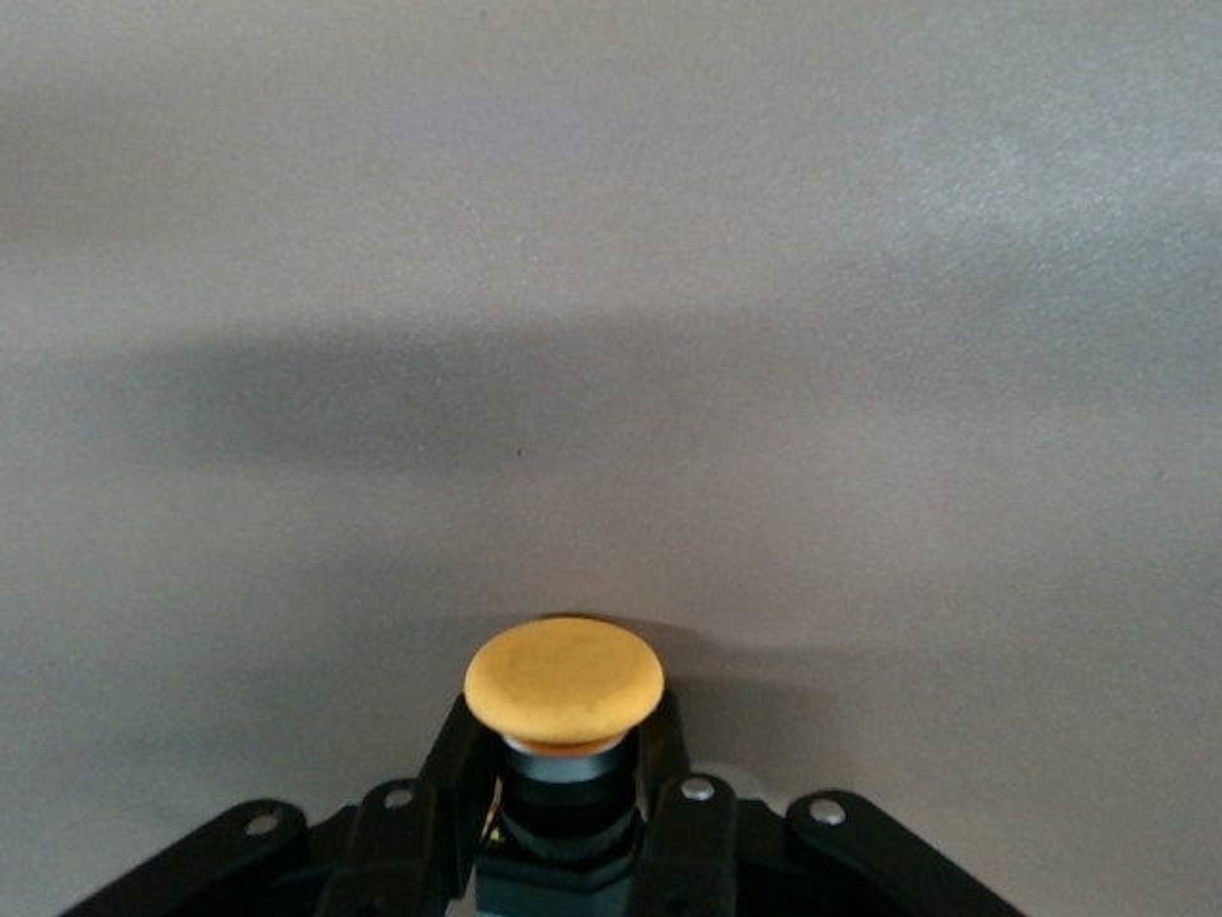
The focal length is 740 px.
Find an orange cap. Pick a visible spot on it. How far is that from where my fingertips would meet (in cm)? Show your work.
Where the fingertips would meet: at (567, 730), depth ≈ 16.4 cm
Orange cap: at (568, 684), depth ≈ 13.5 cm
Forward = object depth - fingertip depth = 13.5 - 16.4 = -2.9 cm
Right of the fingertips ≈ 0.2 cm
Down from the fingertips ≈ -1.9 cm
Straight-line distance = sqrt(forward^2 + right^2 + down^2) = sqrt((-2.9)^2 + 0.2^2 + (-1.9)^2) = 3.5 cm
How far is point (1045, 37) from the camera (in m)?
0.121
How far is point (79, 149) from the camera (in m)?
0.153
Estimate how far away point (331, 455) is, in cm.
15.8
